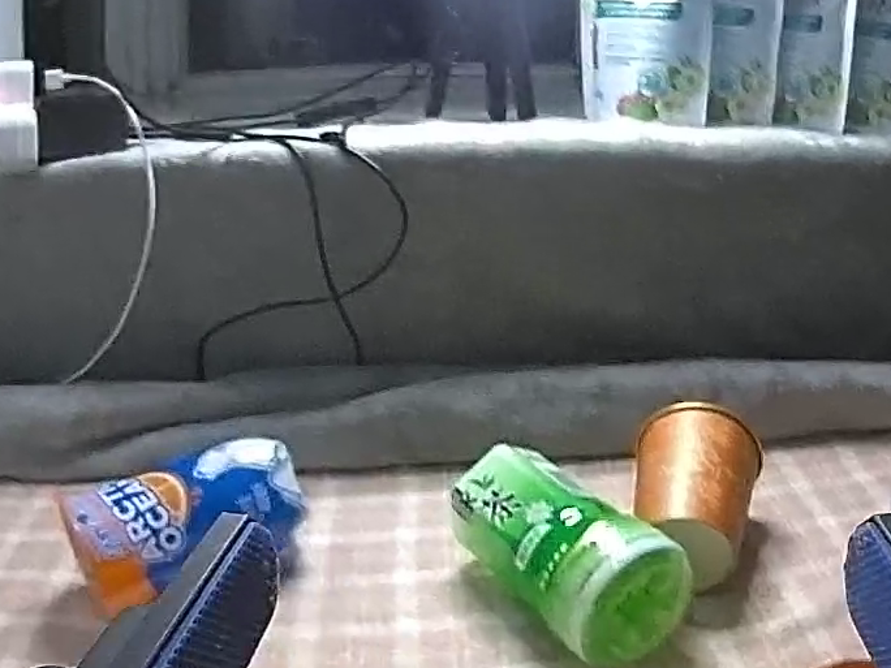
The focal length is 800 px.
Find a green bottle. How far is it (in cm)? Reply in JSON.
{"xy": [602, 574], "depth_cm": 30.7}
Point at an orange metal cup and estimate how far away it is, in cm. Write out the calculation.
Position in the image: (696, 457)
Edge pixels: (636, 478), (748, 508)
Size in the image = sqrt((748 - 636)^2 + (508 - 478)^2) = 116 px
Actual size ≈ 5.8 cm
Distance from the camera = focal length * actual size / size in the image = 800 * 5.8 / 116 = 40.0 cm
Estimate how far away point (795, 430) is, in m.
0.52
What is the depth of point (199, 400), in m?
0.46
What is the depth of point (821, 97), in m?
0.63
